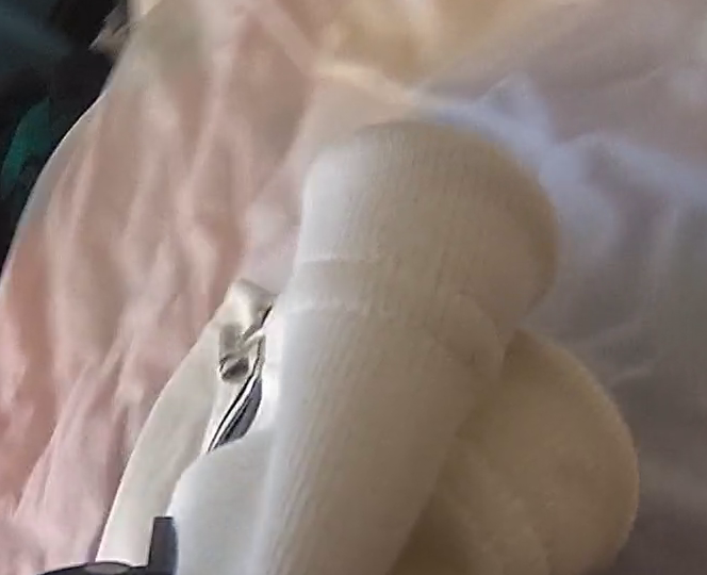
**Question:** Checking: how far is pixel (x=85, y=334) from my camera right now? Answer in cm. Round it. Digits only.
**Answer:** 46

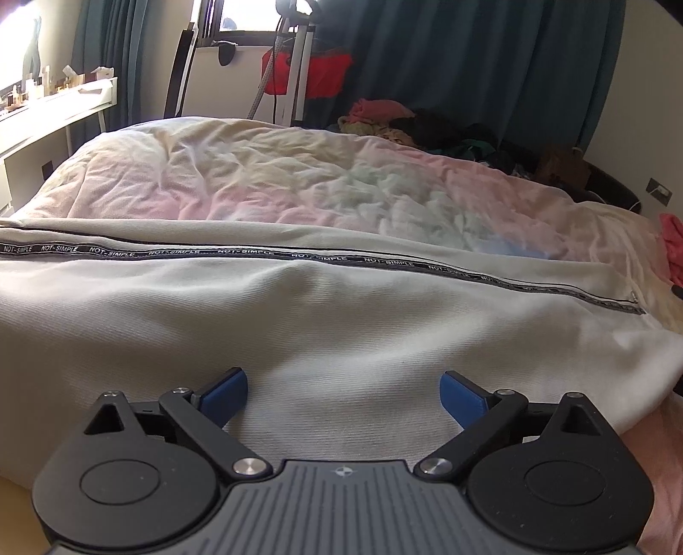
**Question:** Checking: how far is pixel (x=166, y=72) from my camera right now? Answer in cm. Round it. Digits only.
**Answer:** 119

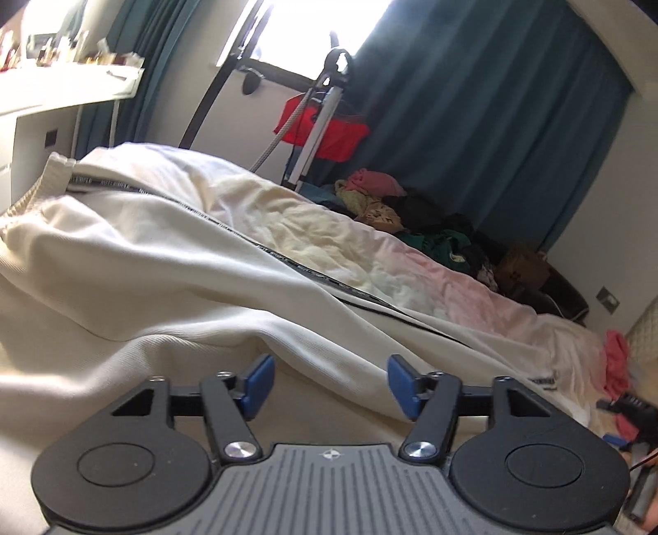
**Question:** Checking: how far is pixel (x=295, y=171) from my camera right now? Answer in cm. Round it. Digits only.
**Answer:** 103

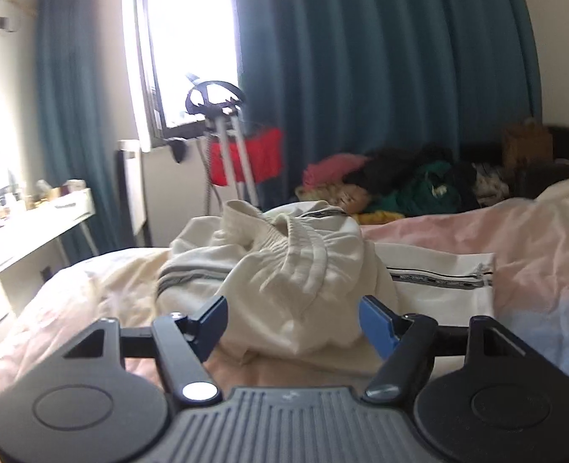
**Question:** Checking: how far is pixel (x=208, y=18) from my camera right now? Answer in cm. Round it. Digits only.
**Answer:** 147

